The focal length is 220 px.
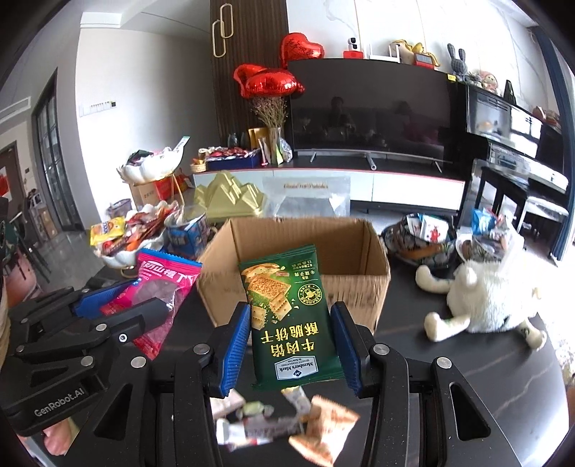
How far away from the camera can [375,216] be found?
4.997 feet

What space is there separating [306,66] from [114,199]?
2.145 metres

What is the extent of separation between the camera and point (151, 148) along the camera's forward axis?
82.03 inches

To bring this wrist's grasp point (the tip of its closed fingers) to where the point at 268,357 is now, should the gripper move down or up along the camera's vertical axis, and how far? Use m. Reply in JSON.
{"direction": "down", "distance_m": 0.019}

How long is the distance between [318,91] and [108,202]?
2174 mm

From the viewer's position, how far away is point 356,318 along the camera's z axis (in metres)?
0.252

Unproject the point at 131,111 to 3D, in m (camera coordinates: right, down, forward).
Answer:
(-1.762, -1.509, 1.622)

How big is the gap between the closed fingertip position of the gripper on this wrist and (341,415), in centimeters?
19.2

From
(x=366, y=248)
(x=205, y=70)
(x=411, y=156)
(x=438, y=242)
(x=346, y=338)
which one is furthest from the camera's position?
(x=205, y=70)

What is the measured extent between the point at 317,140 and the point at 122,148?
2.012 m

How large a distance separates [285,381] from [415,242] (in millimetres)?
441

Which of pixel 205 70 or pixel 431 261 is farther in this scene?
pixel 205 70

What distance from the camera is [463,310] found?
288 millimetres

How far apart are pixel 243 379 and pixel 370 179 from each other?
1.293 m

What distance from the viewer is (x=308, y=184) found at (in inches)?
18.73

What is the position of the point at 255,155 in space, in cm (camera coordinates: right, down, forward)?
(-24.2, -63.4, 142.2)

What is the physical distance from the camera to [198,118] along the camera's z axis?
2.800 metres

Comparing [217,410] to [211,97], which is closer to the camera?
[217,410]

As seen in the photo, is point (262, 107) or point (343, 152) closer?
point (262, 107)

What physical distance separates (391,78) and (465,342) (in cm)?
158.8

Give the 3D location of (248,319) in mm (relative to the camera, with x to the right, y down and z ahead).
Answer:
(-22, 37, 110)

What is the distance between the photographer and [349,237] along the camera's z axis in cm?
35.7

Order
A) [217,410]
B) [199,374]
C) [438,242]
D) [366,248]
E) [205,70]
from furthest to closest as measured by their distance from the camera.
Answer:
[205,70], [438,242], [366,248], [217,410], [199,374]

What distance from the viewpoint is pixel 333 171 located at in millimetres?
1294

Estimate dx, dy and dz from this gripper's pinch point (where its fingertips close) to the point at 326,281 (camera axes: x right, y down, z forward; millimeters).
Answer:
(36, -1, 97)

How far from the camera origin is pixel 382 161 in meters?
1.396

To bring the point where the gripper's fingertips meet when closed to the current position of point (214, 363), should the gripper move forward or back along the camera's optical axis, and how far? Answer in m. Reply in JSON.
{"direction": "back", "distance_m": 0.058}
